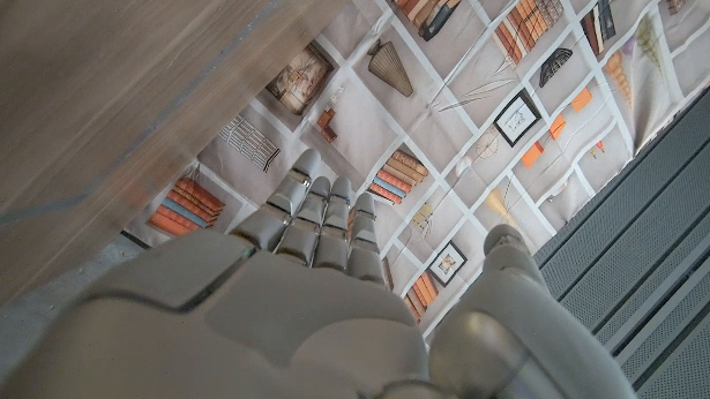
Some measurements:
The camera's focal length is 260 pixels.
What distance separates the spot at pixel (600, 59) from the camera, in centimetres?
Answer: 68 centimetres.
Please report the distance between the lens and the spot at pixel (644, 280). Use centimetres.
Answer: 114 centimetres.
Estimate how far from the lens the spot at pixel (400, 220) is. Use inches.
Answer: 27 inches.
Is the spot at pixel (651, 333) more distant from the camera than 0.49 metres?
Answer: Yep.
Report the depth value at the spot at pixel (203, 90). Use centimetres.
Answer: 34 centimetres.
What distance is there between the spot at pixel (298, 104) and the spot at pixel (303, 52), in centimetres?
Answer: 10 centimetres.
